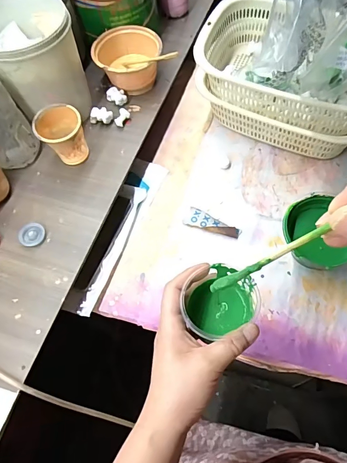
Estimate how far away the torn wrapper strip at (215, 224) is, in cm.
56.6
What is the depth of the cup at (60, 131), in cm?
53.5
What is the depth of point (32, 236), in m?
0.493
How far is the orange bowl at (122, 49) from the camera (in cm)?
62.0
